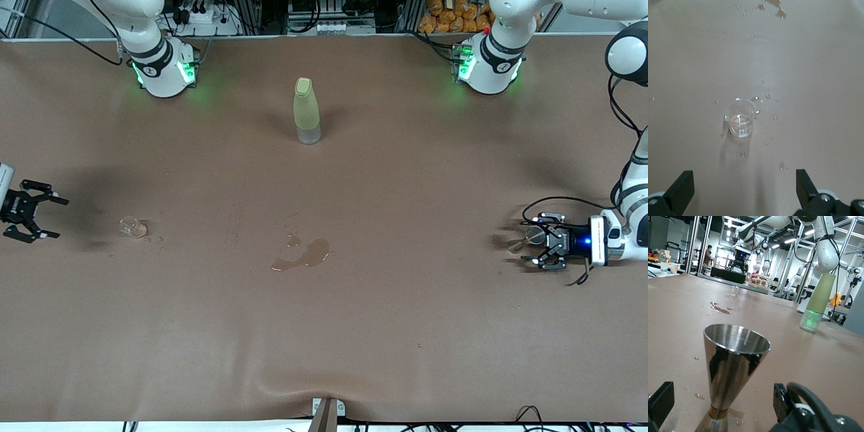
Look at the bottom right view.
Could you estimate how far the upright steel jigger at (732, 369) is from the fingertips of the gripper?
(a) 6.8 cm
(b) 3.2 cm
a
